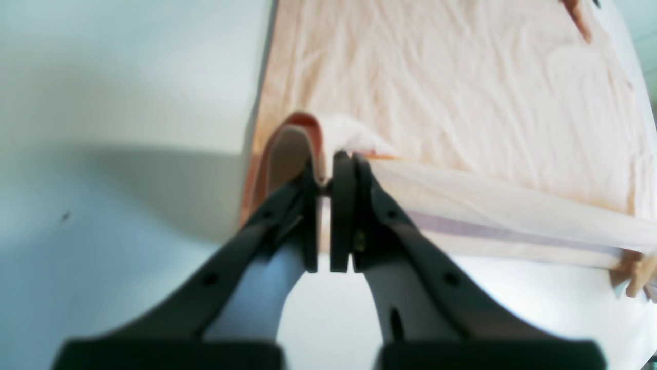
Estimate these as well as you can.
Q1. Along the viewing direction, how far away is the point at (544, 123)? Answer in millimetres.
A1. Its depth is about 313 millimetres.

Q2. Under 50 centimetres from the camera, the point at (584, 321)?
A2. Yes

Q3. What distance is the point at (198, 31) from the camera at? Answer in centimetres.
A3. About 16.5 centimetres.

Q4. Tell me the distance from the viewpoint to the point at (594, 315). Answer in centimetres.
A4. I'd say 29.1 centimetres.

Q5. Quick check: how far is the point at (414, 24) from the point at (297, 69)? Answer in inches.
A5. It's about 5.4 inches.

